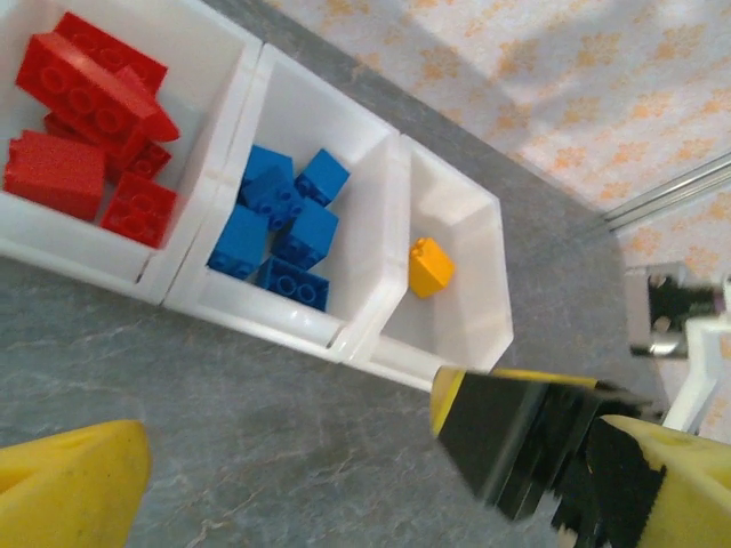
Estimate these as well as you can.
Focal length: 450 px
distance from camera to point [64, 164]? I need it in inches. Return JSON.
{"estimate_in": 9.3}
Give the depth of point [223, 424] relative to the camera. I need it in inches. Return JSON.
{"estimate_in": 10.6}
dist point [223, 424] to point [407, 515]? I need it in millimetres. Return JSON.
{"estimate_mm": 151}
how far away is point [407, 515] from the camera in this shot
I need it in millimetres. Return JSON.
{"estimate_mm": 320}
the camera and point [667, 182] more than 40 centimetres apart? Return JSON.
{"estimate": true}
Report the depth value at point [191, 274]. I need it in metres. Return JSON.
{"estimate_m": 0.242}
